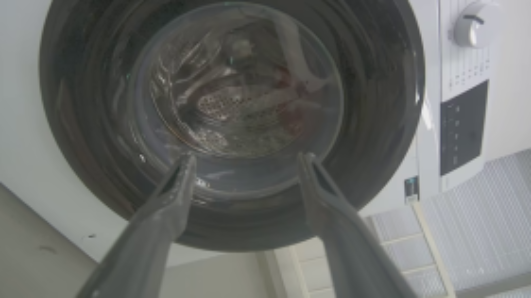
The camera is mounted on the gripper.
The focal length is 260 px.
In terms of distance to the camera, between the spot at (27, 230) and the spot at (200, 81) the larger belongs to the spot at (27, 230).
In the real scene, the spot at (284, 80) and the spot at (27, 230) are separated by 23.3 inches, point to point.
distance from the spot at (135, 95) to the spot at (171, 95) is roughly 2.4 inches
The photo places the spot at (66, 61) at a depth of 12.2 inches.
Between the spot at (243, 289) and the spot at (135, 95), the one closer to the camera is the spot at (135, 95).
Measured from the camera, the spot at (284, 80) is 16.4 inches away.
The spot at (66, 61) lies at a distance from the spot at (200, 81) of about 7.2 inches.
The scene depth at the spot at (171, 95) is 16.7 inches.
